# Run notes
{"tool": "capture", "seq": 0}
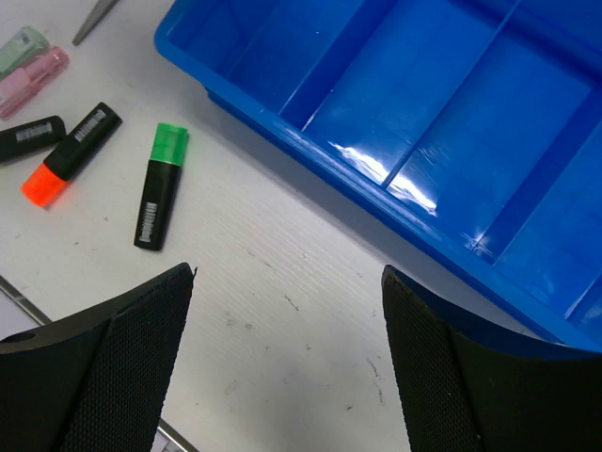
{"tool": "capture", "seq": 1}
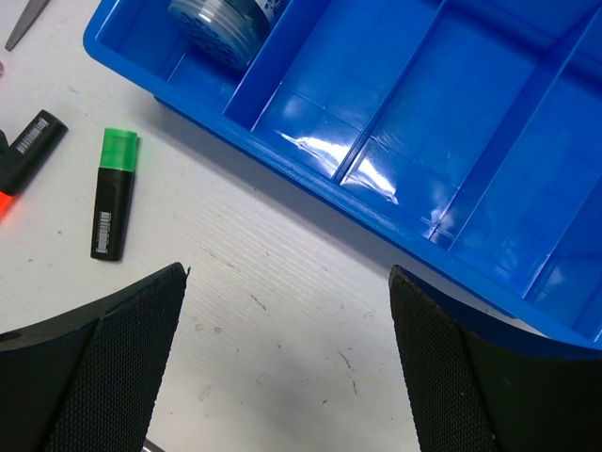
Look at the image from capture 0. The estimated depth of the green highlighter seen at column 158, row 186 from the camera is 12in.
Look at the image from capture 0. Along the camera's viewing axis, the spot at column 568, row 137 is 10in out.
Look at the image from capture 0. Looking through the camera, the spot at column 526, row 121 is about 11in away.
